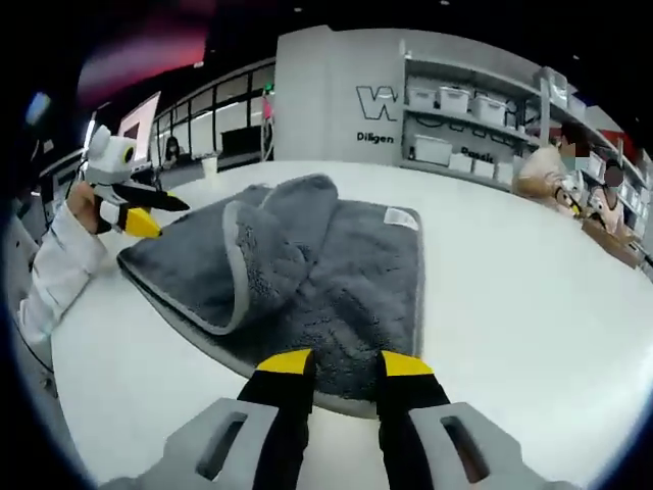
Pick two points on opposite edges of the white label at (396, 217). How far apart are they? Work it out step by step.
Physical size ≈ 4.8 cm
Edges: (384, 214), (416, 222)
Size in the image = √((416 − 384)² + (222 − 214)²) = 33 px
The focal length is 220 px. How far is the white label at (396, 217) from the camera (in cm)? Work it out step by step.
Distance = focal length × physical size ÷ size in the image = 220 × 4.8 ÷ 33 = 32.0 cm
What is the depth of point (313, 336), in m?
0.131
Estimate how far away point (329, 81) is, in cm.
208.0
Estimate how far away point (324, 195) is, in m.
0.333
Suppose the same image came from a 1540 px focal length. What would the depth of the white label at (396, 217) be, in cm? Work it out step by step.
Distance = focal length × physical size ÷ size in the image = 1540 × 4.8 ÷ 33 = 224.0 cm
